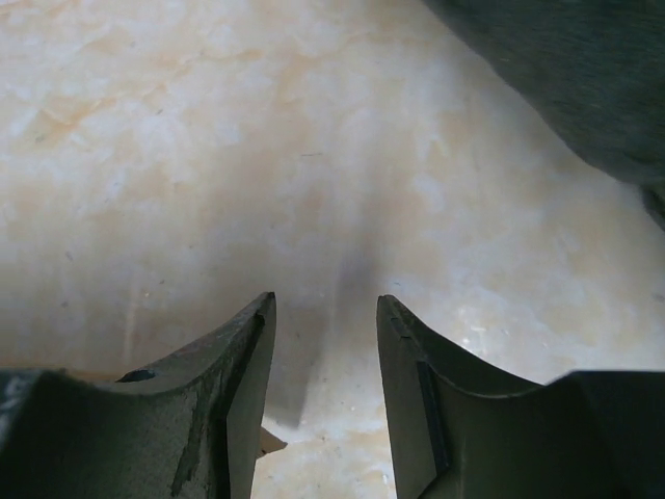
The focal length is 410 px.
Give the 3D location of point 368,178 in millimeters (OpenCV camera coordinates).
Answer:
(21, -44, 241)

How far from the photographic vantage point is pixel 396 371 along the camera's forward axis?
10.9cm

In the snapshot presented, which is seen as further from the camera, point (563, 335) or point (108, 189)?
point (108, 189)

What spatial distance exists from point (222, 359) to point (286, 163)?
0.178m

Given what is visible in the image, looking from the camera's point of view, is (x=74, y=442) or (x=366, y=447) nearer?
(x=74, y=442)

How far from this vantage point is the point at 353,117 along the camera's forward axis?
24.5 cm

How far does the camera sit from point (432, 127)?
0.783 feet

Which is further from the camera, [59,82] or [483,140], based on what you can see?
[59,82]

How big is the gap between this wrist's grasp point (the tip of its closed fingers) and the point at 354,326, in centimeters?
9.1

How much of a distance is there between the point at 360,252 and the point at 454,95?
0.354ft

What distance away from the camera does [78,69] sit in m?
0.269

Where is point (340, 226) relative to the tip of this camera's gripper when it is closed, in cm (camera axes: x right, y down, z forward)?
(0.8, -3.6, 9.2)

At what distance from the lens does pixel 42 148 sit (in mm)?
268

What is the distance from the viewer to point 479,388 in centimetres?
6.8

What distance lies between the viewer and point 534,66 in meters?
0.145

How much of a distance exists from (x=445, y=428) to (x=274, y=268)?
0.612 feet

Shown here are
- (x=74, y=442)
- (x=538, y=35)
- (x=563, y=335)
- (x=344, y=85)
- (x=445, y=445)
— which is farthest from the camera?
(x=344, y=85)

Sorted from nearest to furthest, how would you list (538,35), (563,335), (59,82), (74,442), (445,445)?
(74,442)
(445,445)
(538,35)
(563,335)
(59,82)

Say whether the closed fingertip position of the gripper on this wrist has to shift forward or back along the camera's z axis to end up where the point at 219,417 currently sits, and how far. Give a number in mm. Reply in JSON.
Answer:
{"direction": "back", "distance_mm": 73}

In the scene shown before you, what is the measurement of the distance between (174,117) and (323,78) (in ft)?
0.323

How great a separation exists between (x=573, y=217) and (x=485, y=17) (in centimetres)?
13.1

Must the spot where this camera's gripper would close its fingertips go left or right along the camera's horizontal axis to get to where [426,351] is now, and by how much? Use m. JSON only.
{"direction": "right", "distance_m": 0.025}

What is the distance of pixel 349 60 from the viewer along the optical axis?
247 mm

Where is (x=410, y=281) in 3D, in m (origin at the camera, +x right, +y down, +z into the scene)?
(0.045, 0.016, 0.234)

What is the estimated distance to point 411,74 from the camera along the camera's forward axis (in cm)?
24.2

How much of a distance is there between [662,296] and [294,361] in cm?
20.6

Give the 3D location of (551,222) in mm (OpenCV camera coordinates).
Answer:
(123, -17, 227)
